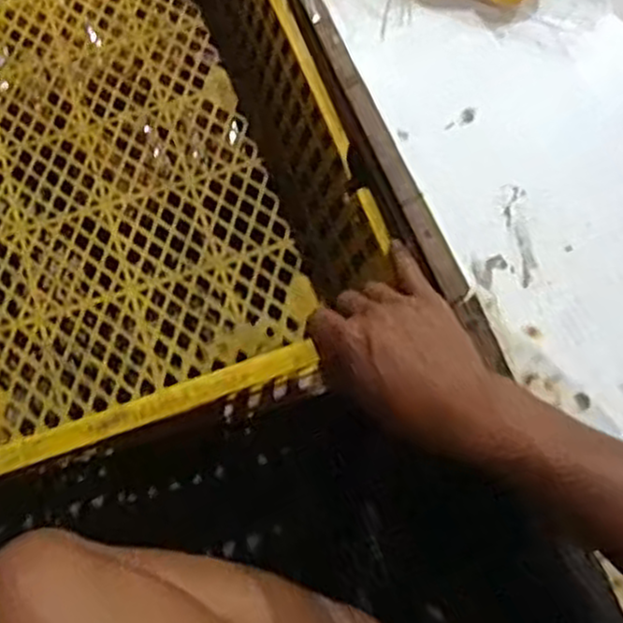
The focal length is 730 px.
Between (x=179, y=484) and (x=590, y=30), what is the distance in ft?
1.920

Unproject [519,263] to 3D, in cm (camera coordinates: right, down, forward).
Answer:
(15.1, -4.1, 59.6)

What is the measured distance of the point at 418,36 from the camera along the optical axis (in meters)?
0.636

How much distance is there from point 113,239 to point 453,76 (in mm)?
342

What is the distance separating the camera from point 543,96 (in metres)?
0.641

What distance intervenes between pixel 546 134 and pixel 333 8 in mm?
206

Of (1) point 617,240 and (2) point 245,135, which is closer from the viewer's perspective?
(1) point 617,240

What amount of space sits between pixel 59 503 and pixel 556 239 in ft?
1.737

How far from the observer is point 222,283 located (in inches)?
27.48

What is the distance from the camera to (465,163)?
2.008ft

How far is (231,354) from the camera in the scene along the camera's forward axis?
0.681 metres

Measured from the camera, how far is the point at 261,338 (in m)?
0.687

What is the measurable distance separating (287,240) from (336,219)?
0.066 m

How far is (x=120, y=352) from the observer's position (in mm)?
662

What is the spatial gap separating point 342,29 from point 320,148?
4.25 inches

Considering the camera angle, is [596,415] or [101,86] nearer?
[596,415]

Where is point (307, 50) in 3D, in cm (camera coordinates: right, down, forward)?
(-0.2, -22.8, 62.2)

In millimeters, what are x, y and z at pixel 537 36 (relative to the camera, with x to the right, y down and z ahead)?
(195, -242, 656)

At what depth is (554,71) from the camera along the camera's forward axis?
651mm

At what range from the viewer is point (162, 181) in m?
0.712
